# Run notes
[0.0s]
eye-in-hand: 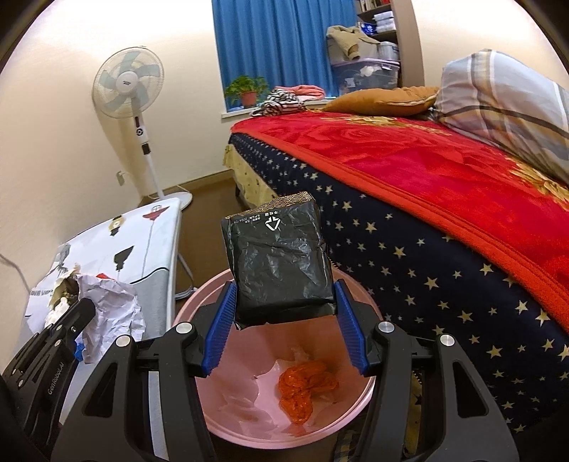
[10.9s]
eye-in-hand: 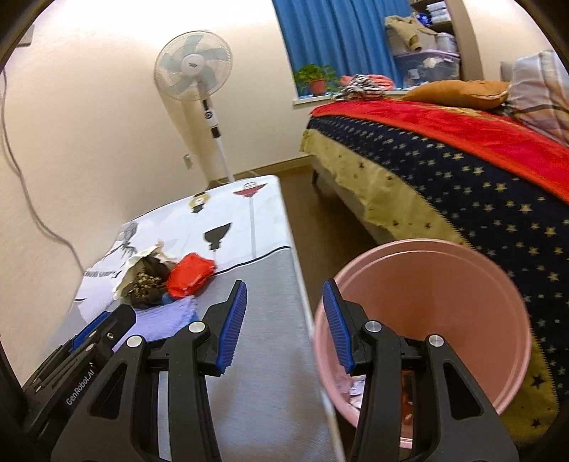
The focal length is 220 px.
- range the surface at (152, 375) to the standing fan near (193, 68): 125.8 cm
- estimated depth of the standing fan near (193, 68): 81.7 cm
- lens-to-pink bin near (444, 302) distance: 24.7 cm
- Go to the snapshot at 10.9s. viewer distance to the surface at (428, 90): 58.4 cm
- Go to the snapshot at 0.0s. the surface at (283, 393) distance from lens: 34.0 cm
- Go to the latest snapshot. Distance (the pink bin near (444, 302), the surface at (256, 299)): 26.9 cm
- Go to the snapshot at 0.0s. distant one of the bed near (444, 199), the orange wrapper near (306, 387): the orange wrapper
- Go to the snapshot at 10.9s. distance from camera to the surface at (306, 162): 156.6 cm
